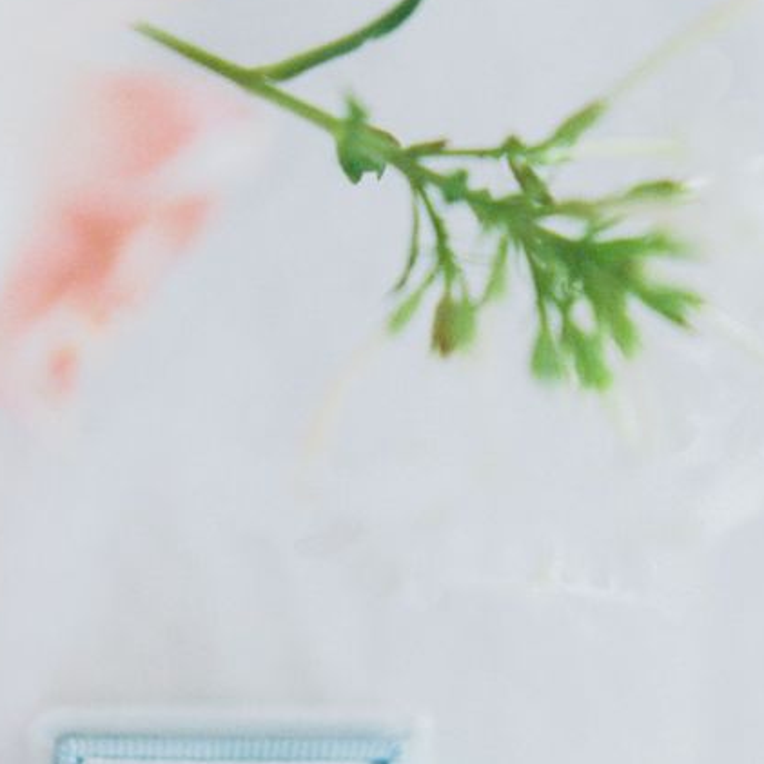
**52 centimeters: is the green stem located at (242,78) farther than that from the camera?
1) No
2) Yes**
1) No

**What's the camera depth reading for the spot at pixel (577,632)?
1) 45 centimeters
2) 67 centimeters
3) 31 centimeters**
3) 31 centimeters

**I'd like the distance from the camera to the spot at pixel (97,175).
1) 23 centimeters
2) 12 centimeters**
1) 23 centimeters

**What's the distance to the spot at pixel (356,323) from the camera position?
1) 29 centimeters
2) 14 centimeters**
1) 29 centimeters

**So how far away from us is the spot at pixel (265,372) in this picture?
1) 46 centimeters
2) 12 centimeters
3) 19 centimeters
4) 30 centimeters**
4) 30 centimeters

